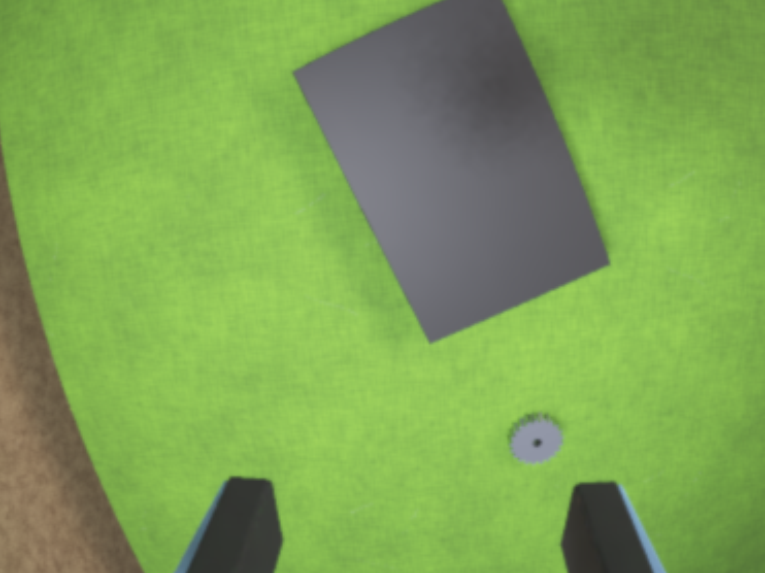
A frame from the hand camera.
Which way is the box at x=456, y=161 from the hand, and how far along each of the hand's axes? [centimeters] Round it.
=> right by 2 / up by 3 / forward by 27
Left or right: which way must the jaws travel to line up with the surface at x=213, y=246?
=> left
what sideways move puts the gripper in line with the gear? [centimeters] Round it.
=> right by 9
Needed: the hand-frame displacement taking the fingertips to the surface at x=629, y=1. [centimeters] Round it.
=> right by 14 / up by 14 / forward by 30
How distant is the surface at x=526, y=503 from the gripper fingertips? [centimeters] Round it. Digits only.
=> 40
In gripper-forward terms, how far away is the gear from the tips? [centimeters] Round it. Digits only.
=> 28
